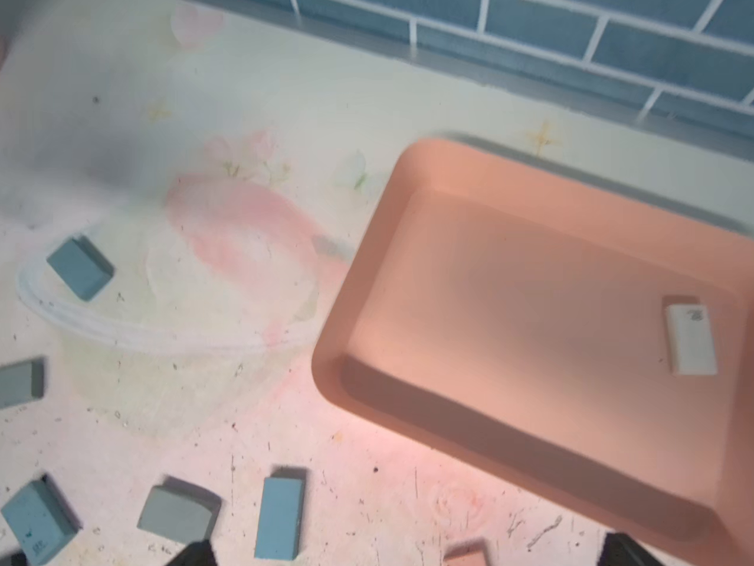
Judging by eye, the blue eraser @ (36, 519) is twenty-six centimetres from the camera.
The white eraser @ (689, 324) is approximately three centimetres in width.
The maximum extent of the blue eraser @ (36, 519) is roughly five centimetres.
At full length, the white eraser @ (689, 324) measures close to five centimetres.
